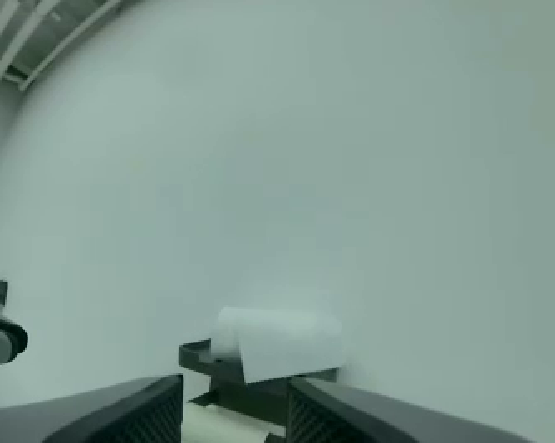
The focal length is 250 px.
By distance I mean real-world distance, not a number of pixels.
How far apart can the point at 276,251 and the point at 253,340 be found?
12.7 centimetres

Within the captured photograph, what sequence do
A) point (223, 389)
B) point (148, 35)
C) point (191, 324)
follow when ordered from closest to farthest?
point (223, 389)
point (191, 324)
point (148, 35)

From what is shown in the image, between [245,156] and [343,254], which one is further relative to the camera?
[245,156]

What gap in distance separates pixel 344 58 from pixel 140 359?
58.2cm

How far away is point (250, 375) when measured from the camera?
188 millimetres

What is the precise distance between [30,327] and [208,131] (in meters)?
0.711

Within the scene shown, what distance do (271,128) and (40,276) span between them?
0.708 meters

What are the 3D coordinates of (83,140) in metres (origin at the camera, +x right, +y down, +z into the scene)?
(-0.566, -0.266, 0.617)

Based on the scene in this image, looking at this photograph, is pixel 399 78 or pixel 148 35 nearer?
pixel 399 78

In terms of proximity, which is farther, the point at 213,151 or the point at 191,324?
the point at 213,151

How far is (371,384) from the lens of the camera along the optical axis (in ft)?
0.750

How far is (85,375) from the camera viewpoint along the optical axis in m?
0.339

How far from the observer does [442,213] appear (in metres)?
0.269

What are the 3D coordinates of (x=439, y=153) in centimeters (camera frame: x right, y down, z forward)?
(19.9, -8.6, 29.2)

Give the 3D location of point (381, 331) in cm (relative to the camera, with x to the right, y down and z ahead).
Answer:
(11.3, 11.2, 24.7)

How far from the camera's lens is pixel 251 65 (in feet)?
1.476

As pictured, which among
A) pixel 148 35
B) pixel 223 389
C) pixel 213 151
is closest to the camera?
pixel 223 389

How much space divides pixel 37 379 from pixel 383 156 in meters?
0.876

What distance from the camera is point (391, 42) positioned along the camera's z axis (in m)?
0.370

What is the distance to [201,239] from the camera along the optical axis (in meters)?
0.356

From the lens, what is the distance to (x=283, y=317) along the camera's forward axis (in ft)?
0.765

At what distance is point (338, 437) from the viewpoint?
0.065m

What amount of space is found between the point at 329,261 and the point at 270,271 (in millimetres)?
74
